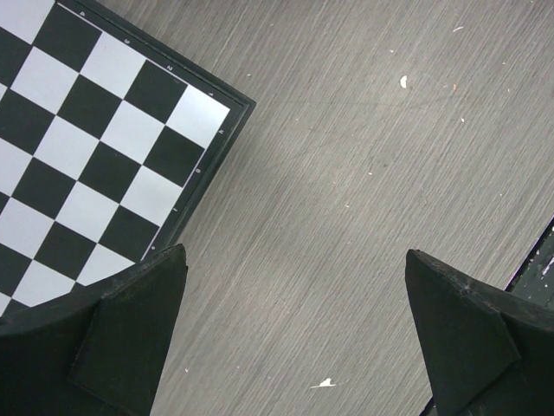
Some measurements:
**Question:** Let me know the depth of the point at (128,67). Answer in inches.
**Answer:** Roughly 11.3 in

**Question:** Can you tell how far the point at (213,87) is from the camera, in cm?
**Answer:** Roughly 29.0 cm

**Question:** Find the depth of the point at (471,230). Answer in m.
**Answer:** Roughly 0.333 m

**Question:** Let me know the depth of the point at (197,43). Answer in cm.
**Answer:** Roughly 30.5 cm

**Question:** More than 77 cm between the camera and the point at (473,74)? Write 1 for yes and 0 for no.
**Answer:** 0

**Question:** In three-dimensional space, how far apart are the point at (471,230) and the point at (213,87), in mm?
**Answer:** Roughly 258 mm

